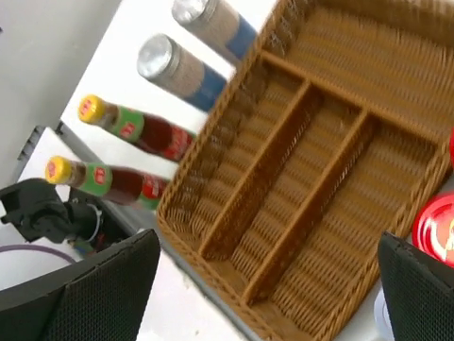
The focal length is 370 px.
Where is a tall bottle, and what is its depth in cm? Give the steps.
Position in the image: (147, 131)
Endpoints: (81, 100), (186, 150)
Span in the image = √((186 − 81)² + (150 − 100)²) = 116 px
Physical span ≈ 14.4 cm
Distance from the camera = focal length × physical span / span in the image = 370 × 14.4 / 116 = 45.9 cm
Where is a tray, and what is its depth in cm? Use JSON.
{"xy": [317, 155], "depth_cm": 47.0}
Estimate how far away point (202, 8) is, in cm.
41.3
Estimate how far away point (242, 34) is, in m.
0.470
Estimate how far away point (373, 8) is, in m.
0.437
